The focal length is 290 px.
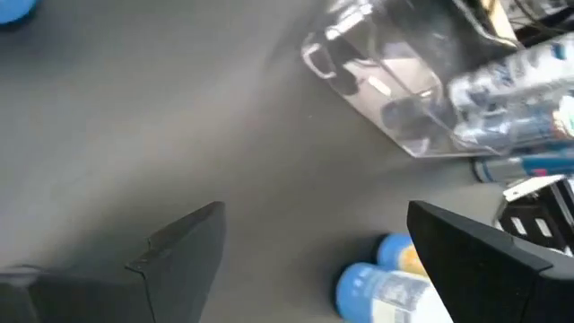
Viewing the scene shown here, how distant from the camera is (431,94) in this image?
433mm

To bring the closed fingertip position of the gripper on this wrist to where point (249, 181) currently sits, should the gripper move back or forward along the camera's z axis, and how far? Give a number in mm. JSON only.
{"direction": "forward", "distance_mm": 172}

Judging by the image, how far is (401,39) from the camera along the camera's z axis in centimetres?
41.4

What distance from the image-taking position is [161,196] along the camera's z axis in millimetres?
243

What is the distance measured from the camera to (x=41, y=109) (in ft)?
0.688

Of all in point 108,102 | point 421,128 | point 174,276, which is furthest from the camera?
point 421,128

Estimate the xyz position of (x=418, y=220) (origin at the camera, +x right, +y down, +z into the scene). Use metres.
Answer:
(0.044, 0.019, 0.099)

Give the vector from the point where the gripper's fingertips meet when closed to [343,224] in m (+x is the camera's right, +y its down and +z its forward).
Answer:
(0.052, 0.049, 0.220)

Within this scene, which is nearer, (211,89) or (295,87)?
(211,89)

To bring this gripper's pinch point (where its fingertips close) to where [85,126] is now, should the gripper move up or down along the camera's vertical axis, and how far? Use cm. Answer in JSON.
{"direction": "up", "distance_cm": 4.9}

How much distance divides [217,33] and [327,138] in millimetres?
158

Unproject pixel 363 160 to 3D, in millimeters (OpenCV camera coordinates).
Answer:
(90, -6, 354)

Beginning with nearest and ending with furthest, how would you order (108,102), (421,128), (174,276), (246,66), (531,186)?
(174,276), (108,102), (246,66), (421,128), (531,186)

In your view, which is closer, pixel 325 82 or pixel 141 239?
pixel 141 239

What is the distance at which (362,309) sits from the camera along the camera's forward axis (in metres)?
0.268

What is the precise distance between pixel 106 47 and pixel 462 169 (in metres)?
0.484

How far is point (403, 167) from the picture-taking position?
1.267ft

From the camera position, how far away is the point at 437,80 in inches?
17.45

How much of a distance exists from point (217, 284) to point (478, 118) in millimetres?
428

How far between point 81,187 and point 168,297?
7.51 inches

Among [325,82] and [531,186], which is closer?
[325,82]

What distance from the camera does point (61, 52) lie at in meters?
0.219

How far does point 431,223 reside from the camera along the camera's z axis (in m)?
0.091

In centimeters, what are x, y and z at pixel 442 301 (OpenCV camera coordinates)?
(4.7, 4.2, 8.8)

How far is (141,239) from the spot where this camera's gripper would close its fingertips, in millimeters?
182

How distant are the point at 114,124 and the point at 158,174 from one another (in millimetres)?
52

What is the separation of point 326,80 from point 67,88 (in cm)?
24.7
